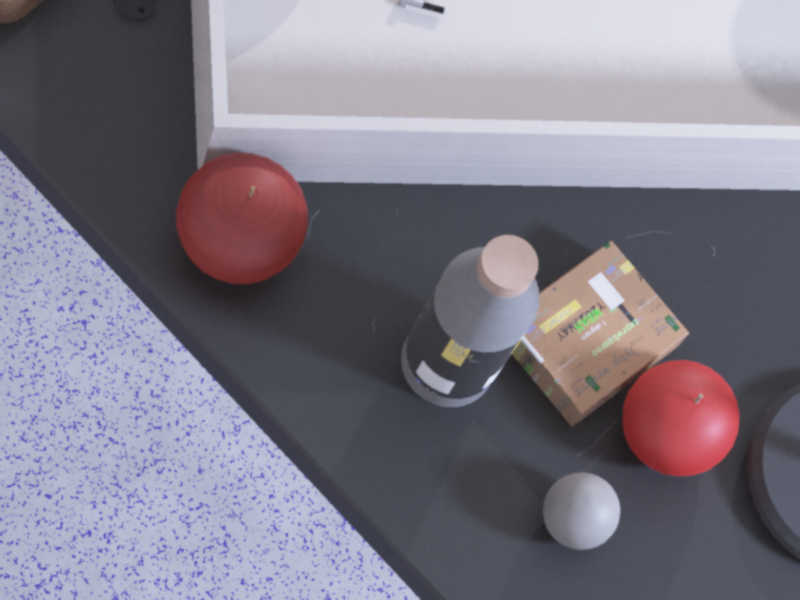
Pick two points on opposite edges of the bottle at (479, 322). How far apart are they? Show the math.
Physical size ≈ 5.3 cm
Edge pixels: (431, 294), (516, 345)
Size in the image = √((516 − 431)² + (345 − 294)²) = 99 px
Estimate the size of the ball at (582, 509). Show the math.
Physical size ≈ 4.2 cm
Edge pixels: (554, 537), (608, 484)
Size in the image = √((608 − 554)² + (537 − 484)²) = 76 px
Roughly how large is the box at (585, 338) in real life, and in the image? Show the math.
Physical size ≈ 8.7 cm
Edge pixels: (534, 380), (649, 286)
Size in the image = √((649 − 534)² + (380 − 286)²) = 149 px
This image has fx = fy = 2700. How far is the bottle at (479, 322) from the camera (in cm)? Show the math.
Depth = focal length × physical size ÷ size in the image = 2700 × 5.3 ÷ 99 = 144.5 cm
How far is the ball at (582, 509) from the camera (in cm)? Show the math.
Depth = focal length × physical size ÷ size in the image = 2700 × 4.2 ÷ 76 = 149.2 cm
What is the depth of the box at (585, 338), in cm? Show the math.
Depth = focal length × physical size ÷ size in the image = 2700 × 8.7 ÷ 149 = 157.7 cm
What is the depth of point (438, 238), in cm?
157.2
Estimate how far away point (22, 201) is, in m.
2.52
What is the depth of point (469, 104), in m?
1.60
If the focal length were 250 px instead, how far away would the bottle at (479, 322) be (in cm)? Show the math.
Depth = focal length × physical size ÷ size in the image = 250 × 5.3 ÷ 99 = 13.4 cm
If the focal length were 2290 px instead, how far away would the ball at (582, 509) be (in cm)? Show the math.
Depth = focal length × physical size ÷ size in the image = 2290 × 4.2 ÷ 76 = 126.6 cm
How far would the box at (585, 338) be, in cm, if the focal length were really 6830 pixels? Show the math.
Depth = focal length × physical size ÷ size in the image = 6830 × 8.7 ÷ 149 = 398.8 cm
